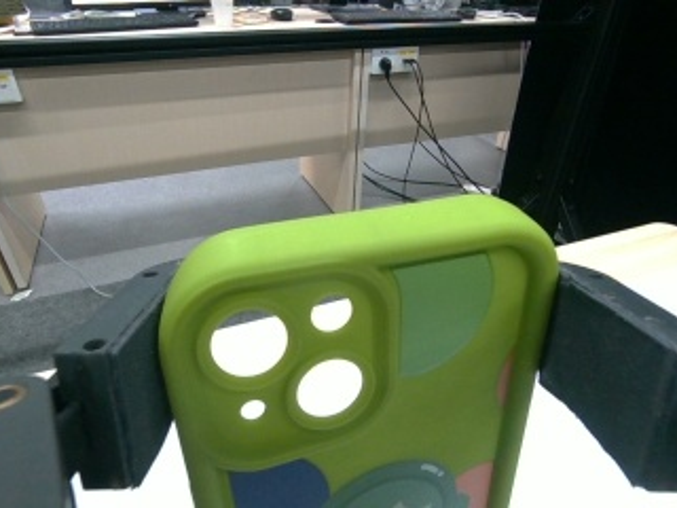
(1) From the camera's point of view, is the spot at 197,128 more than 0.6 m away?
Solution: Yes.
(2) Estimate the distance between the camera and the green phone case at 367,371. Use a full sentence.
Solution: The camera is separated from the green phone case at 367,371 by 0.09 m.
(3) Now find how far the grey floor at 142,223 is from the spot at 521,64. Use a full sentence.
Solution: distance from the spot at 521,64 to the grey floor at 142,223 is roughly 1.61 m
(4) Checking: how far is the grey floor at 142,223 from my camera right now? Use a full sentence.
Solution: Looking through the camera, the grey floor at 142,223 is about 1.87 m away.
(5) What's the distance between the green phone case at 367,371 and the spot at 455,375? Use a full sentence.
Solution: The 3D distance between the green phone case at 367,371 and the spot at 455,375 comes to 0.02 m.
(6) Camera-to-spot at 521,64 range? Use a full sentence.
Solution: Along the camera's viewing axis, the spot at 521,64 is 1.72 m out.
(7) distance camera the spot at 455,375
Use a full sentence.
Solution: The spot at 455,375 sits 0.09 m from the camera.
